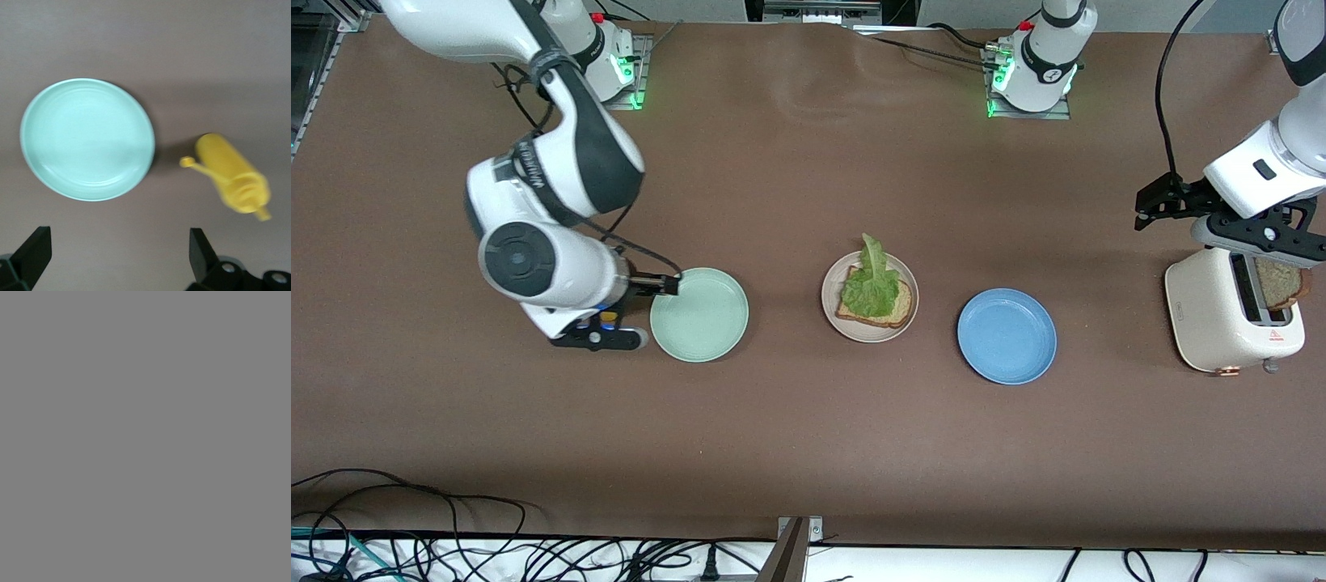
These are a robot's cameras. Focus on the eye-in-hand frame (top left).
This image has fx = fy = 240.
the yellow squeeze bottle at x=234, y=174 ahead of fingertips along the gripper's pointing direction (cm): 9.9
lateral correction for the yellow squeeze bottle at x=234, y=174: right
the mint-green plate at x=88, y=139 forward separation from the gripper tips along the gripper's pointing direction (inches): 8.7
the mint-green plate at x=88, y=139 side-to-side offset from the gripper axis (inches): left by 2.6
